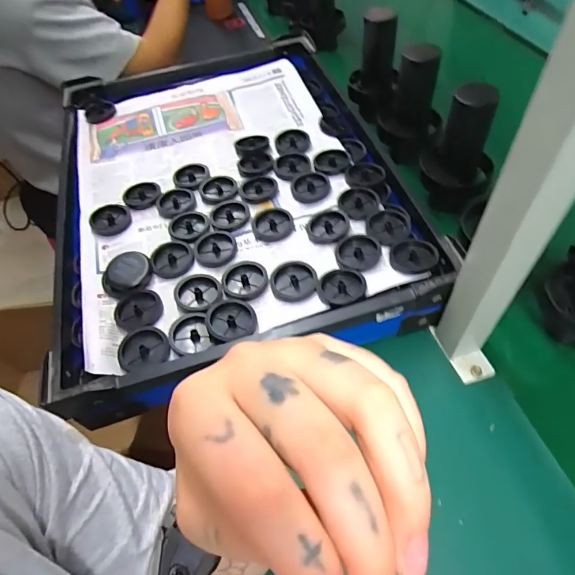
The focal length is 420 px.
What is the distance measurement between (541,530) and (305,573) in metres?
0.41

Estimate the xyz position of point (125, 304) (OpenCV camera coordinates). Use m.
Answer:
(-0.184, 0.019, 0.479)

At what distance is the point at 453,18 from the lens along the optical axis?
125.6 cm

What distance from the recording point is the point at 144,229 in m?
0.55

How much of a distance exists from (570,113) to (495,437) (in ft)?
1.08

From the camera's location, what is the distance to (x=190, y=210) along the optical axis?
57.0cm

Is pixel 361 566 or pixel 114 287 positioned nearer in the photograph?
pixel 361 566

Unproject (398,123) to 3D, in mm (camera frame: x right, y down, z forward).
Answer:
(185, -272, 696)

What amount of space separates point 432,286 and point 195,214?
0.32 m

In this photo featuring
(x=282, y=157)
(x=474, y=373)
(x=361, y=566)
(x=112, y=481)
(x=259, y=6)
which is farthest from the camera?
(x=259, y=6)

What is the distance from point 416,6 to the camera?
1277 millimetres

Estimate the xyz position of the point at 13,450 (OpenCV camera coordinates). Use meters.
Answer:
(-0.159, 0.095, 0.245)

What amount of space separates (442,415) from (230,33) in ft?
3.15

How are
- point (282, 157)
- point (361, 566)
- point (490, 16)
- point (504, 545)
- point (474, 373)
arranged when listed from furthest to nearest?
point (490, 16)
point (282, 157)
point (474, 373)
point (504, 545)
point (361, 566)

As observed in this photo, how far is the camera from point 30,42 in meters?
0.66

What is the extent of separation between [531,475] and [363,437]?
1.301 ft

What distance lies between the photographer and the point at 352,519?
0.360ft

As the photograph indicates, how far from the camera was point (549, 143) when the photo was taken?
259mm

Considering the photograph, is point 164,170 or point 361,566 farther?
point 164,170

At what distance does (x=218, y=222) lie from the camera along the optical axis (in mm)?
546

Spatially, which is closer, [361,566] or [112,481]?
[361,566]

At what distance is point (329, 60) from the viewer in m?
0.95

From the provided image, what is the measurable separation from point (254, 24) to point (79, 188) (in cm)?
69.4
